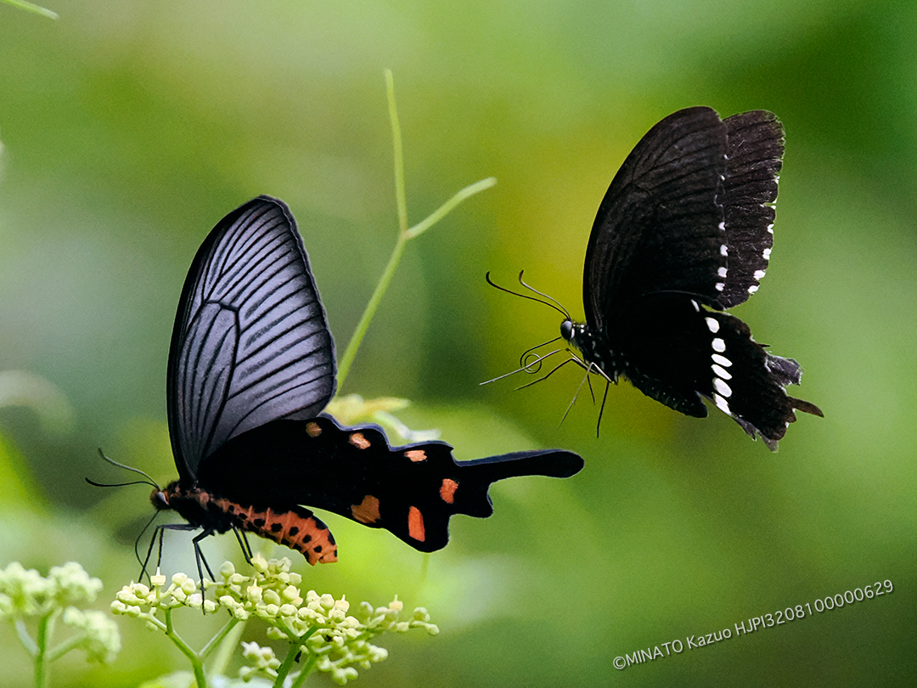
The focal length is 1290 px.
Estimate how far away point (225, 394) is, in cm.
22.3
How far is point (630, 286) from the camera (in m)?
0.23
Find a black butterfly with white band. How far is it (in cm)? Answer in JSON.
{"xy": [689, 273], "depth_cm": 22.7}
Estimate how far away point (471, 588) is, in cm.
29.0
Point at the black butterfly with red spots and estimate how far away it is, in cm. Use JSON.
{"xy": [281, 409], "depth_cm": 22.1}
